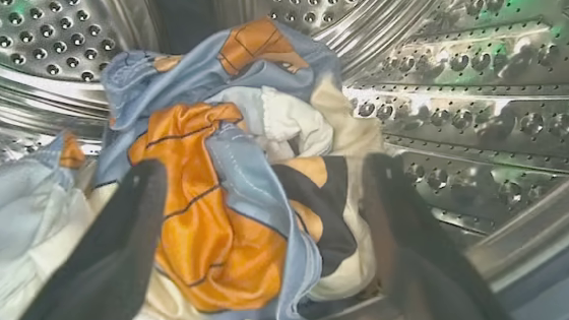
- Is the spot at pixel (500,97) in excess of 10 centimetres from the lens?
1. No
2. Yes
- 2. Yes
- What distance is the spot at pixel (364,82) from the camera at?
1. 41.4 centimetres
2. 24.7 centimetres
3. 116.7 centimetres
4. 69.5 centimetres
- 1. 41.4 centimetres
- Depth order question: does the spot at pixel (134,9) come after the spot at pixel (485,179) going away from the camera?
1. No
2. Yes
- 2. Yes
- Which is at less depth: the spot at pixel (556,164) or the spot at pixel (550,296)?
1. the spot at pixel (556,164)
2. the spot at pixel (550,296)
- 2. the spot at pixel (550,296)
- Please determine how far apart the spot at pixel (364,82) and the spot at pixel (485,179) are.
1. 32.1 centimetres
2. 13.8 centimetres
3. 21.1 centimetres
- 2. 13.8 centimetres
